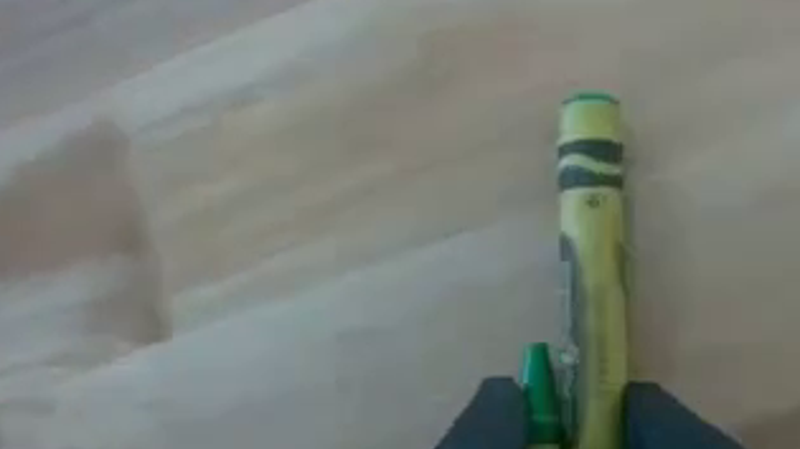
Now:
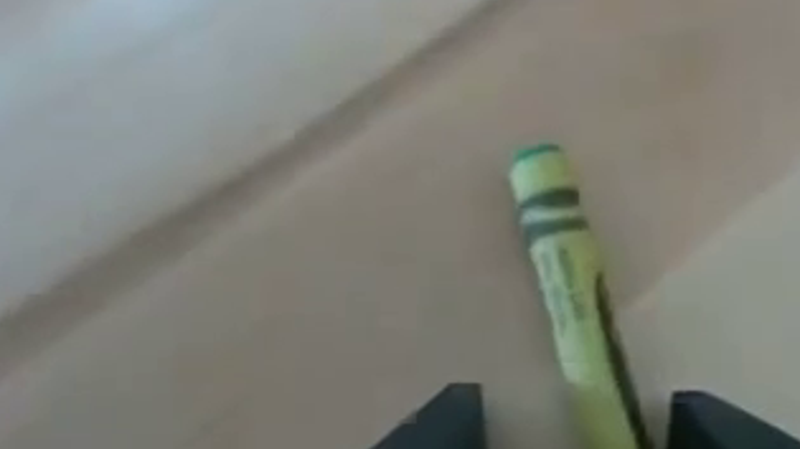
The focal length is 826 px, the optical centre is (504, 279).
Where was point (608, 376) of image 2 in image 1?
moved
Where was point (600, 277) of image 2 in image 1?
moved
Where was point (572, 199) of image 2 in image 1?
moved
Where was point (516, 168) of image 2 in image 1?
moved
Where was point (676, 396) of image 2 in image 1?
on the gripper
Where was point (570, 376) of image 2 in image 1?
moved
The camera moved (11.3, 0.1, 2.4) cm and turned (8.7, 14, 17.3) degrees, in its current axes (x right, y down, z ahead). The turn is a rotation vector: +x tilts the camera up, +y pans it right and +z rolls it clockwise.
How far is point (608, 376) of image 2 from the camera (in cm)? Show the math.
In image 1: it moved, so can't triangulate
Estimated depth ≈ 8.3 cm
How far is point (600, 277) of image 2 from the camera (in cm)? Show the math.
In image 1: it moved, so can't triangulate
Estimated depth ≈ 8.4 cm
